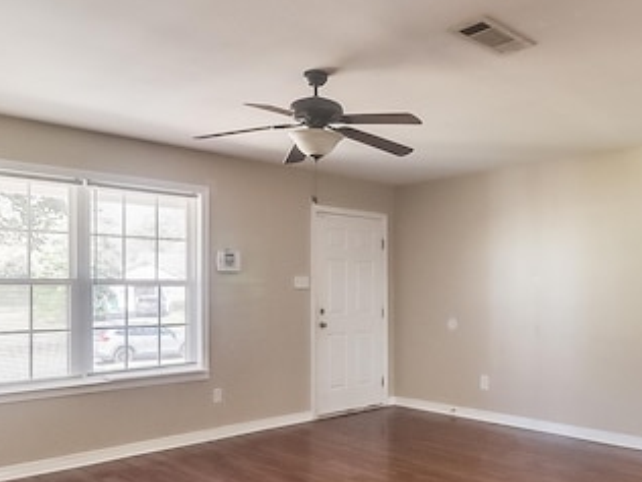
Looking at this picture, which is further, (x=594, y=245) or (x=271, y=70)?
(x=594, y=245)

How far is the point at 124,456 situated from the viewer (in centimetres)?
469

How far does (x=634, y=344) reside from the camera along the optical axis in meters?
4.42

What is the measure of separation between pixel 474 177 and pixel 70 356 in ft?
12.8

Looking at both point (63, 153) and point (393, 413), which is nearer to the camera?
point (63, 153)

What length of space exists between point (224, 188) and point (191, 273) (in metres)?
0.80

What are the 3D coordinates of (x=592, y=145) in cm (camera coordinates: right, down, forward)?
(220, -77, 461)

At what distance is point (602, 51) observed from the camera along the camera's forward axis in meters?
2.82

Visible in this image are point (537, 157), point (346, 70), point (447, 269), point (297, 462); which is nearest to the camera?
point (346, 70)

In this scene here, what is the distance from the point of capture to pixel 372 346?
21.0ft

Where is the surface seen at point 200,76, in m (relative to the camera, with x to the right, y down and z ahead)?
(-0.63, -0.88, 3.49)

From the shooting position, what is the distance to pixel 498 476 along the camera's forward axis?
3.78m

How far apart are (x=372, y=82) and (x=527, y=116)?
1198 mm

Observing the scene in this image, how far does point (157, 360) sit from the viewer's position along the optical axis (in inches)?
199

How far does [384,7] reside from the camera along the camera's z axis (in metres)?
2.55

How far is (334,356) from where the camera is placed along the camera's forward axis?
19.8 ft

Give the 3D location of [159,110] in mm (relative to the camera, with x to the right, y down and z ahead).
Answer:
(-1012, -822, 4187)

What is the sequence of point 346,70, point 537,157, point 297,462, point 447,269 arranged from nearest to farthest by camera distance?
point 346,70, point 297,462, point 537,157, point 447,269

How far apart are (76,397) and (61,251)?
1073 mm

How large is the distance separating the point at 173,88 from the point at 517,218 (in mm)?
3269

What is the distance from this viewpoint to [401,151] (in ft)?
11.2

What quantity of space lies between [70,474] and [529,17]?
4082mm

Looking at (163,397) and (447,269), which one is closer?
(163,397)
